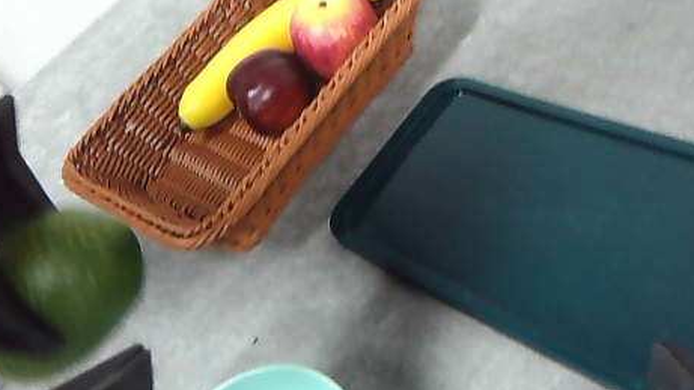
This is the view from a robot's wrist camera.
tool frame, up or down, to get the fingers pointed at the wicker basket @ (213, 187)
down
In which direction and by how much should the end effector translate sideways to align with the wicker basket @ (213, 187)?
left: 14.8 cm
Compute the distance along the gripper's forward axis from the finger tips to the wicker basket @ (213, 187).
40.1 cm
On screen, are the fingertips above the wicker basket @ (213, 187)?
no
